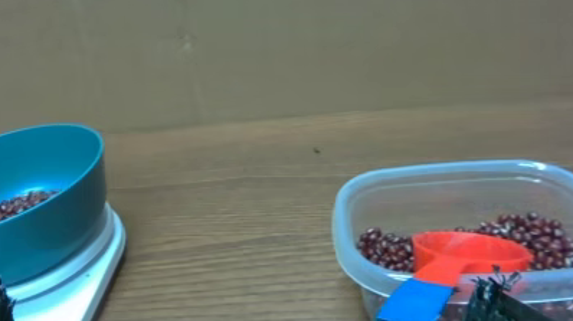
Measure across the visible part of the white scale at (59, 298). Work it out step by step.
Actual size ≈ 6.2 cm
Edges: (15, 285), (93, 320)
Apparent size = √((93 − 15)² + (320 − 285)²) = 85 px
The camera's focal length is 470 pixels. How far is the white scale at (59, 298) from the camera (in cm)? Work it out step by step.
Distance = focal length × actual size / apparent size = 470 × 6.2 / 85 = 34.3 cm
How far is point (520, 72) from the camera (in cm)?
56.3
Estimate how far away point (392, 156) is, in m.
0.497
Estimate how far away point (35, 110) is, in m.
0.680
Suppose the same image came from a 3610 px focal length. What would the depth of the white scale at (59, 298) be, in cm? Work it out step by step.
Distance = focal length × actual size / apparent size = 3610 × 6.2 / 85 = 263.3 cm
